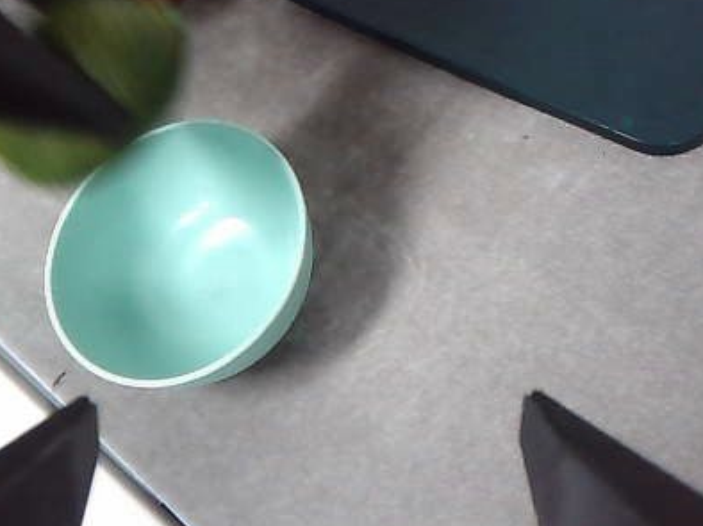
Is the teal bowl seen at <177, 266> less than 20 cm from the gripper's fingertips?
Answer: No
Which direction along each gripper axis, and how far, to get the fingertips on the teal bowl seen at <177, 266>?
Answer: 6.4 cm to the left, then 8.7 cm down, then 25.3 cm forward
